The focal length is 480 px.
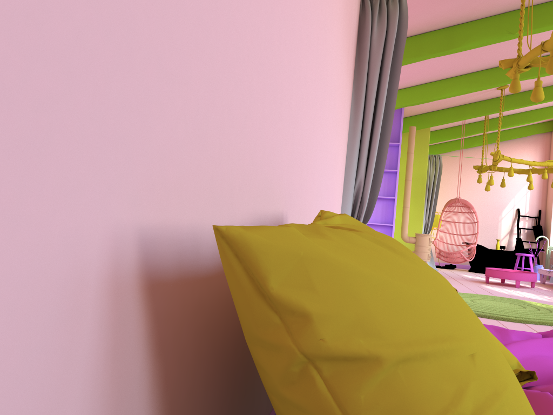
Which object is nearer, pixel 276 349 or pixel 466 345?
pixel 276 349

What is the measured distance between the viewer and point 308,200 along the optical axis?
212 centimetres

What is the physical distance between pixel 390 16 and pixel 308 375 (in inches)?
150

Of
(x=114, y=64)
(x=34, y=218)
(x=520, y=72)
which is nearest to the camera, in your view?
(x=34, y=218)

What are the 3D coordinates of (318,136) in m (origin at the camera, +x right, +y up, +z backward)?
(0.20, 0.36, -2.26)

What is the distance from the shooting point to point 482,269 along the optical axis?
11.8 meters

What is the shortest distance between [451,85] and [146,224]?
750cm

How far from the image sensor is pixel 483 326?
919mm

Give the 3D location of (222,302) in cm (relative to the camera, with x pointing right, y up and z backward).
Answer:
(-12, -20, -105)

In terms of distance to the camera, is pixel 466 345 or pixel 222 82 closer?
pixel 466 345

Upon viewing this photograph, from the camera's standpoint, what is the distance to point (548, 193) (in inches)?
494

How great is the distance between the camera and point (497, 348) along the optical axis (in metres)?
0.88

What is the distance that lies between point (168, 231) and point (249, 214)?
1.51ft

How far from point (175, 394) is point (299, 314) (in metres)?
0.35

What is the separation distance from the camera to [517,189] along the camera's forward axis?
12842 mm

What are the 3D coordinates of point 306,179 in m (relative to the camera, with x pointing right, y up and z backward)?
(0.13, 0.14, -2.02)

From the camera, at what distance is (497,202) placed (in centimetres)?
1294

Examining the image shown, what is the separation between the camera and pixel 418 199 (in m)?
10.2

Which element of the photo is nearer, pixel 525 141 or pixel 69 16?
pixel 69 16

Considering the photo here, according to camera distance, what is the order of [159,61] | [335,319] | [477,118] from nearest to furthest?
[335,319] < [159,61] < [477,118]

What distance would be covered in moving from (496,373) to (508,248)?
13.4m

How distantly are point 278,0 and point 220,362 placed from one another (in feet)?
3.18

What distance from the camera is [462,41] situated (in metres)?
5.39
